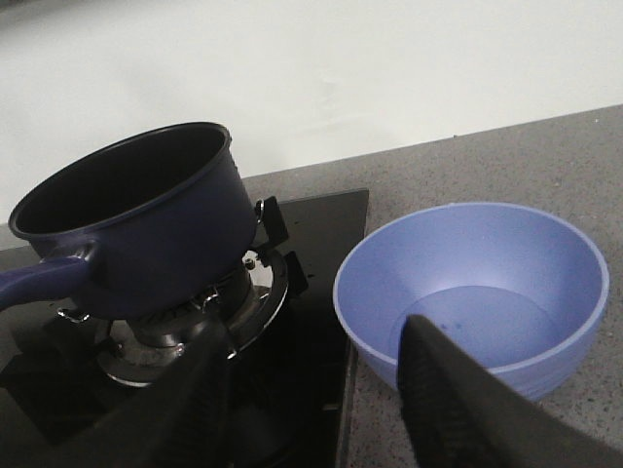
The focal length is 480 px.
the pot at pixel (137, 234) side relative to gripper (left/right)	left
tool tip to the light blue bowl at pixel (477, 292) (m)	0.238
